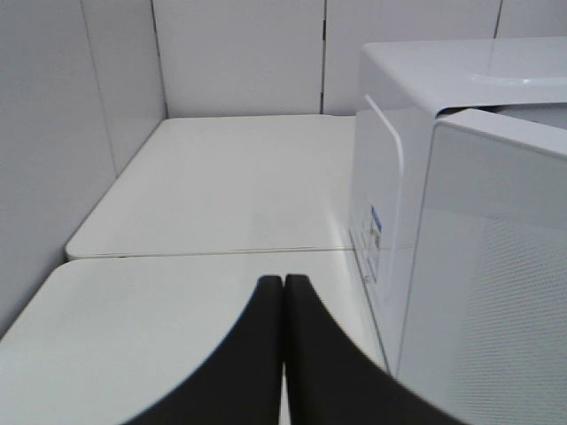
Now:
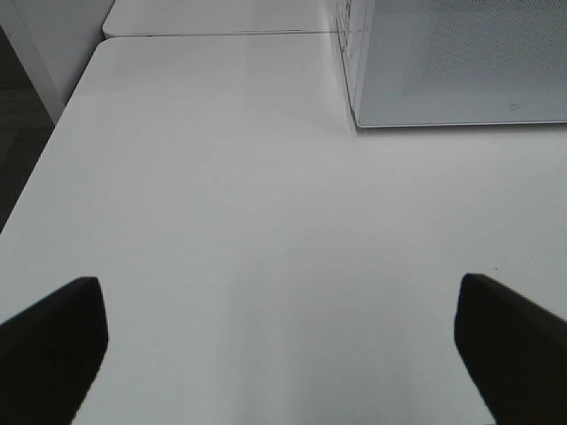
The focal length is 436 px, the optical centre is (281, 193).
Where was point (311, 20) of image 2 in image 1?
[319, 234]
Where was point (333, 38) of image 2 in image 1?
[349, 258]
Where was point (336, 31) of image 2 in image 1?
[352, 249]
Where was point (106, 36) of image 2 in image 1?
[69, 258]
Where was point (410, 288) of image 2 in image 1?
out of view
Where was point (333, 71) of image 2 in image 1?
[356, 306]
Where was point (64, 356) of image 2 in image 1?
on the gripper
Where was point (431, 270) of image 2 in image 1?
out of view
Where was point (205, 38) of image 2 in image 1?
[190, 259]
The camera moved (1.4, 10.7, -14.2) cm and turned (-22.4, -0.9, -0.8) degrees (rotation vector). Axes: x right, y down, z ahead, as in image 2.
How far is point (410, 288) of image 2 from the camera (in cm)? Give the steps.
Same point in image 1: out of view, so can't triangulate
Depth ≈ 39.0 cm
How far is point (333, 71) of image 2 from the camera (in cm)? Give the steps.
Same point in image 1: (356, 306)
Lens distortion: small
Without the rotation = (356, 306) rotated by (22.4, 0.9, 0.8) degrees = (361, 134)
Shift in y = 134 - 71 = 63 px
Pixels from centre = 134 - 193 = -59 px
Depth = (focal length · move down - pixels from centre · move ahead) / shift = (436 · 10.7 - (-59) · (-14.2)) / 63 = (4665.2 - 837.8) / 63 = 3827.4 / 63 = 60.8 cm
